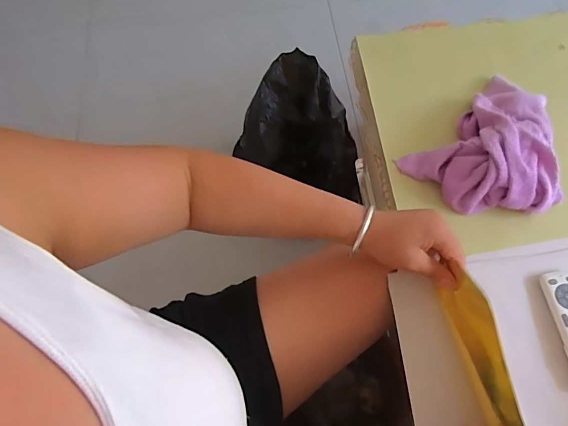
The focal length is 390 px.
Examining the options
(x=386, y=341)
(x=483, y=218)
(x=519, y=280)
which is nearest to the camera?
(x=519, y=280)

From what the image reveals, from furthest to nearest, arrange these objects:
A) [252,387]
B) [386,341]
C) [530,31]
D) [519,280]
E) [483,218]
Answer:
[386,341], [530,31], [252,387], [483,218], [519,280]

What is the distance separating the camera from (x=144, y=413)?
10.37 inches

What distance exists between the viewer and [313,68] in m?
0.98

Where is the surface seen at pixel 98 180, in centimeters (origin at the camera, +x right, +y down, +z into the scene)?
(-13.8, -2.4, 32.6)

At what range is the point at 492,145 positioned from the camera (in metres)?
0.44

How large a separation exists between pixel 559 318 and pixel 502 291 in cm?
6.5

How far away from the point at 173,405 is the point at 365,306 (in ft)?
0.85

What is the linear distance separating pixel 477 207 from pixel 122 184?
1.298 ft

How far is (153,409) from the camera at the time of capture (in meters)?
0.27

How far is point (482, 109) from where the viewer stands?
0.50 m

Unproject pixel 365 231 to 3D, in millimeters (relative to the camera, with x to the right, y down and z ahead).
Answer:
(87, 20, 405)

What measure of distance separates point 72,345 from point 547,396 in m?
0.44

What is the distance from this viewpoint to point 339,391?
726mm

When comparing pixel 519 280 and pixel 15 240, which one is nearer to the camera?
pixel 15 240

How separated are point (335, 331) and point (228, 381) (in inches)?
7.00

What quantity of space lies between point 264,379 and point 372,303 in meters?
0.18

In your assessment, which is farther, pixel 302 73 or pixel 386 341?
pixel 302 73

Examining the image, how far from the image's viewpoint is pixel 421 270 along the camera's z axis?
38.9 centimetres

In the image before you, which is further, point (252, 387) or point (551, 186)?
point (252, 387)

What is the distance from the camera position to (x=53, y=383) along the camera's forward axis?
0.23m

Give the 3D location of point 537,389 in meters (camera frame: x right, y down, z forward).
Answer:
(0.274, 0.191, 0.384)

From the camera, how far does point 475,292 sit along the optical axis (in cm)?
38.6
